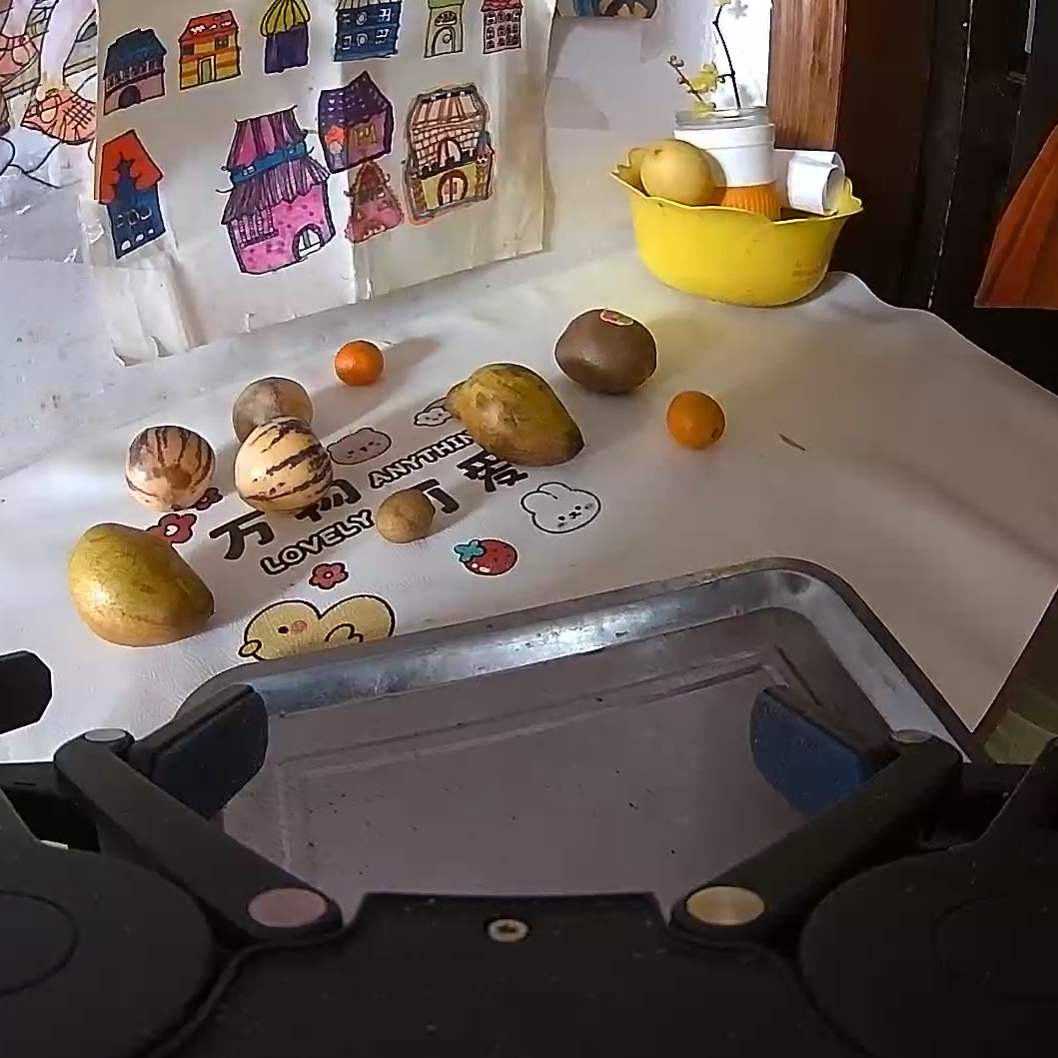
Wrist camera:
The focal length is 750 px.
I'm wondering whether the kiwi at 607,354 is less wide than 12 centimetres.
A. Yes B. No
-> A. Yes
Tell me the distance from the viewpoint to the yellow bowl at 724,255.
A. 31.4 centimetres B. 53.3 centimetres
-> B. 53.3 centimetres
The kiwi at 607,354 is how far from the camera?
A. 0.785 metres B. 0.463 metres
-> B. 0.463 metres
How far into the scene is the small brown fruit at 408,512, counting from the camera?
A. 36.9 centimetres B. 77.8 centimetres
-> A. 36.9 centimetres
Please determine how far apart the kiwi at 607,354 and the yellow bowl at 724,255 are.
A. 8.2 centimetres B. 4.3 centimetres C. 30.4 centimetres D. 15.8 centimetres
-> D. 15.8 centimetres
